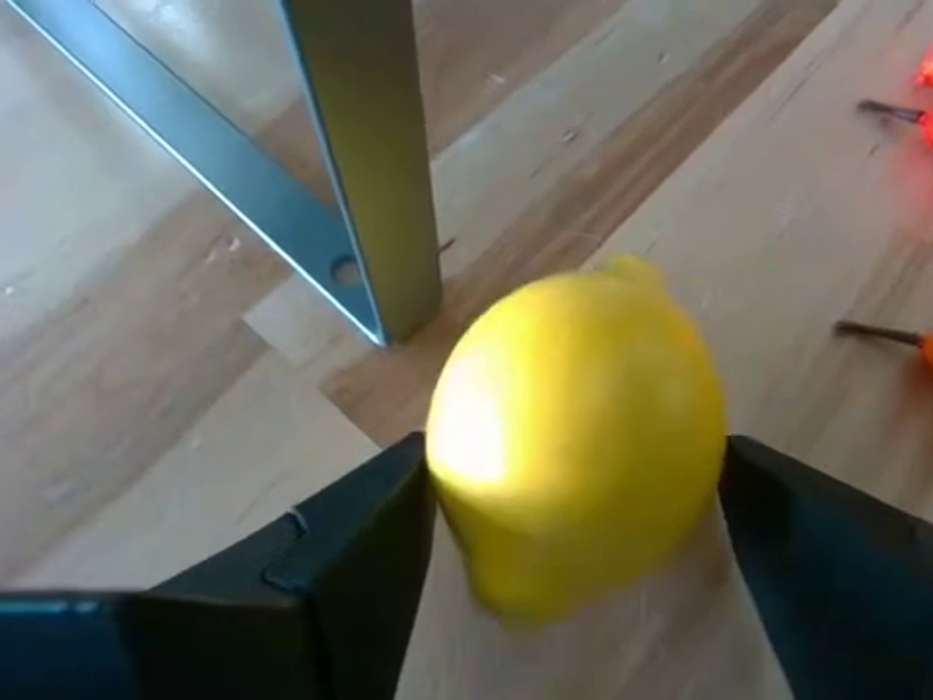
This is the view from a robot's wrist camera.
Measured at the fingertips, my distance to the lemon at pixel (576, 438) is three centimetres.
